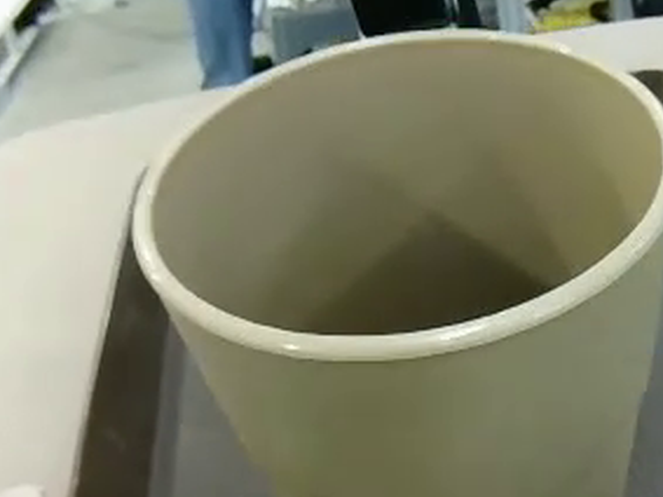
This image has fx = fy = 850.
[request] Report the depth value at the point at (x=479, y=252). Use metres.
[reply] ~0.185 m
[request] Estimate depth: the point at (x=528, y=78). Use metres.
[reply] ~0.154 m
[request] I need to know: is the point at (x=317, y=71) nearer the camera than the point at (x=659, y=1) is? True or false?
[reply] true
[request] The point at (x=537, y=411) from the point at (x=479, y=252), distance? Use metres.
[reply] ~0.076 m
[request] From where this photo was taken, how far away is the point at (x=486, y=397)? Use metres.
[reply] ~0.107 m
[request] nearer the camera? the point at (x=537, y=411) or the point at (x=244, y=207)
[reply] the point at (x=537, y=411)
[request] Quick check: how far is the point at (x=486, y=397) from the point at (x=244, y=207)? Use metres.
[reply] ~0.070 m
